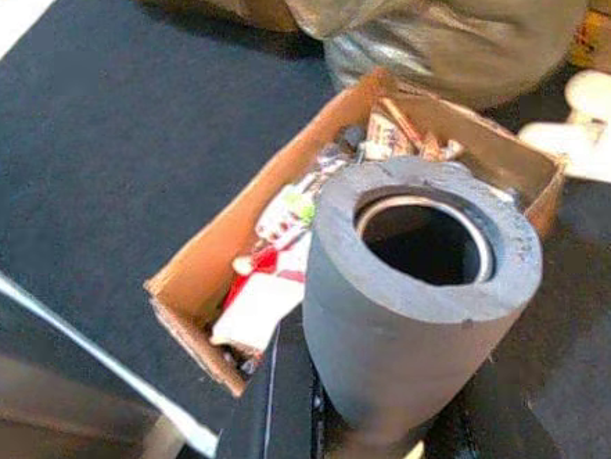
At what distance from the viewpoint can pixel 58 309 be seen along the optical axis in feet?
3.316

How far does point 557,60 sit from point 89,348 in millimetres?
903

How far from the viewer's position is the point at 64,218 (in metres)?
1.116

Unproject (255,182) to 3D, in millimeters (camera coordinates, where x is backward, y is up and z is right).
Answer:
(-785, 66, -70)

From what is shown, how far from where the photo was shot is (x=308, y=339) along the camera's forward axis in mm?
74

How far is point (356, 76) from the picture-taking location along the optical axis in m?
0.952

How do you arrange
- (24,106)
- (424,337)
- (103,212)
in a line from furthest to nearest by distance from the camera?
(24,106), (103,212), (424,337)

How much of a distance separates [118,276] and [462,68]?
2.244 ft

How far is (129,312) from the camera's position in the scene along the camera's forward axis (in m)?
0.973

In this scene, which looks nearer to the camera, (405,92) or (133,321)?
(405,92)

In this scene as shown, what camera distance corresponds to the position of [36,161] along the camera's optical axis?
1216mm

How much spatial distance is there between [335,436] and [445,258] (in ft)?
0.106

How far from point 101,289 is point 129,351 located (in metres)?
0.143

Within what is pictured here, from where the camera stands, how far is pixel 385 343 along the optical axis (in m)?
0.062

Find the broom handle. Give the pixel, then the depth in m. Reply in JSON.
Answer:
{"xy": [410, 300], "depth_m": 0.059}

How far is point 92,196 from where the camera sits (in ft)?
3.691

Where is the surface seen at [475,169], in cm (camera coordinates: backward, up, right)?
(-81.1, 8.8, 25.0)

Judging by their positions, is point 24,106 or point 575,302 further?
point 24,106
